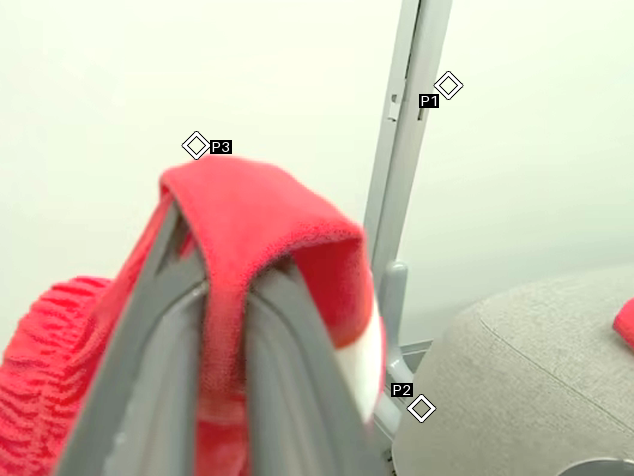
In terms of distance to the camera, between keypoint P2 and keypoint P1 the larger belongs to keypoint P1.
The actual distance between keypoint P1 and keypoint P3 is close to 384 millimeters.
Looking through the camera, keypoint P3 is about 678 millimeters away.
